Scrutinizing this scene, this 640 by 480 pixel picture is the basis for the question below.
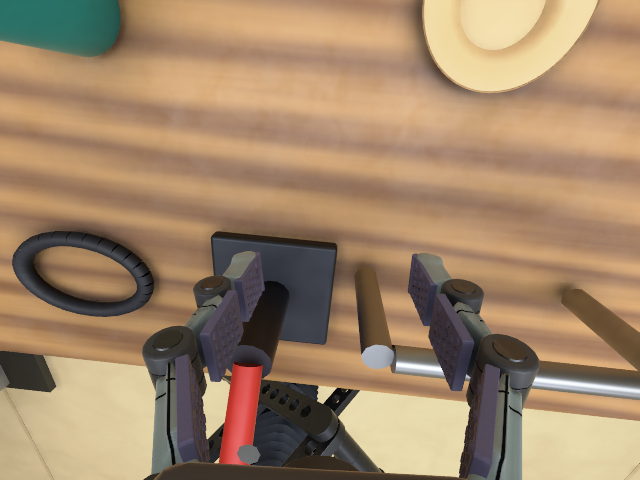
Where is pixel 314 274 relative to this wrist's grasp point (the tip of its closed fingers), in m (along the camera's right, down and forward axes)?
(-0.012, 0.012, 0.140)

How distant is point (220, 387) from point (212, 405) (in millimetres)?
172

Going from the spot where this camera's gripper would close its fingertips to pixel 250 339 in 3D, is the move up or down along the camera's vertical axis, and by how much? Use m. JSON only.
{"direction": "down", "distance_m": 0.052}

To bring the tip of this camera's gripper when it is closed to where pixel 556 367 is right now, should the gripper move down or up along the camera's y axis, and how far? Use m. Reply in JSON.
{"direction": "down", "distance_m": 0.060}

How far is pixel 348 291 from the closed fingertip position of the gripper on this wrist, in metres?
0.169

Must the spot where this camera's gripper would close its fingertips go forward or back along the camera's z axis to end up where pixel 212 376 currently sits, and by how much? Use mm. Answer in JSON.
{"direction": "back", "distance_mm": 37}

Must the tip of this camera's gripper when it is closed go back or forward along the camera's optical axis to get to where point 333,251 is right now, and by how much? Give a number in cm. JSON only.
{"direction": "forward", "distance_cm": 12.9}

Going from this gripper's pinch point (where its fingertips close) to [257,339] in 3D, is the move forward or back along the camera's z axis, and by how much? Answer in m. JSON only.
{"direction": "forward", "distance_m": 0.076}

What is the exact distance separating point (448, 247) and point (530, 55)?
15.5 centimetres

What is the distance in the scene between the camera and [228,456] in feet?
0.637

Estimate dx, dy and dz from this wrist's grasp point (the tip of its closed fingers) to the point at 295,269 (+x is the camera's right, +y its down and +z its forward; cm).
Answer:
(-3.1, 0.7, 13.9)

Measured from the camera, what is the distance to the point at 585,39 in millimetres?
203

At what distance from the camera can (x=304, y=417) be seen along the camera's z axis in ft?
1.801

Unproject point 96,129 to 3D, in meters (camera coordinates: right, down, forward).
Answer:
(-0.192, -0.095, 0.249)

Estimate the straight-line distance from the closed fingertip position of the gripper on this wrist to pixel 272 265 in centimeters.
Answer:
14.9

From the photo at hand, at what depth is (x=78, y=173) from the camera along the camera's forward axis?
10.49 inches

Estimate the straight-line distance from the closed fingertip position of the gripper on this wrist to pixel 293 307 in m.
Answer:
0.169

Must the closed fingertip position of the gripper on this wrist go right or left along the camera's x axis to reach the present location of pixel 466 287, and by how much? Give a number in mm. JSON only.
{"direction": "right", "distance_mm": 50}

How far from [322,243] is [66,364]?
2.088 meters

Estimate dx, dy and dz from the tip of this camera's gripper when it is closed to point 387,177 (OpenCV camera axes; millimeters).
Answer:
(51, -76, 113)
